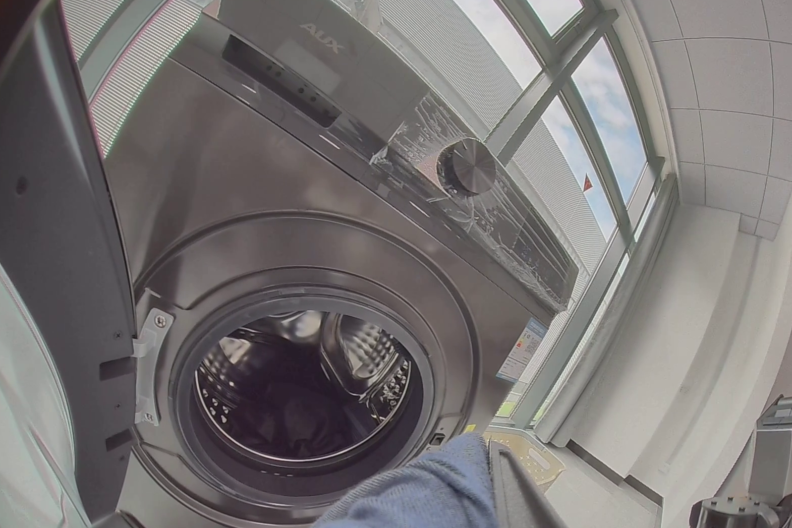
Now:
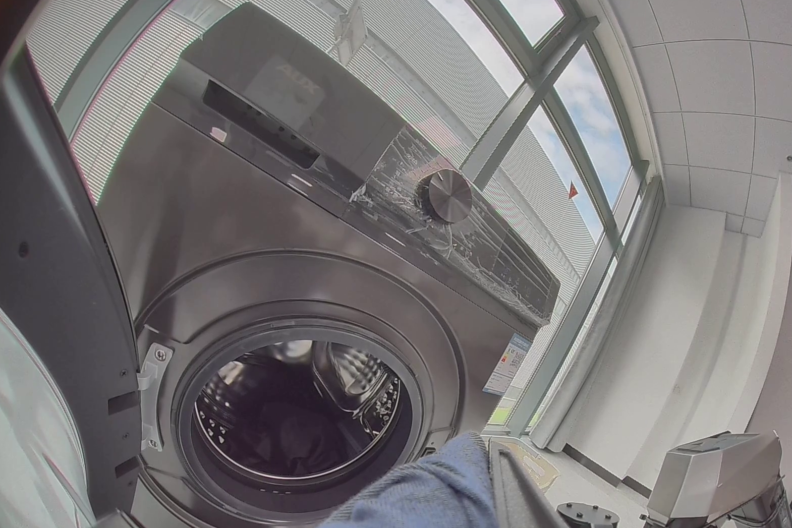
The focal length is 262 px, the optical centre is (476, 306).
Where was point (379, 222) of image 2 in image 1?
[400, 188]
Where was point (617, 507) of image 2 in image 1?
[617, 506]
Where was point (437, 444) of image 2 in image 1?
[447, 430]
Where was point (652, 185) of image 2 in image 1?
[666, 183]
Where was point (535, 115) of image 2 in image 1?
[551, 107]
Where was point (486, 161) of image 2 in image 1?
[501, 149]
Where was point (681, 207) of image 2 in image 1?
[696, 206]
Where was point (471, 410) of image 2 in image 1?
[483, 396]
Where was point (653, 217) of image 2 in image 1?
[667, 214]
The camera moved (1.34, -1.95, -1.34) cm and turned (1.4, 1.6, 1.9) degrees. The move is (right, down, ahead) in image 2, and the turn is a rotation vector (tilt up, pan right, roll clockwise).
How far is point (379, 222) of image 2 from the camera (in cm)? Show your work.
In image 1: (400, 188)
Lens distortion: too large to triangulate
Depth by eye ≈ 23.7 cm
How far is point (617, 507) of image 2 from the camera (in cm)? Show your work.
In image 1: (617, 506)
Lens distortion: too large to triangulate
Depth by eye ≈ 151.7 cm
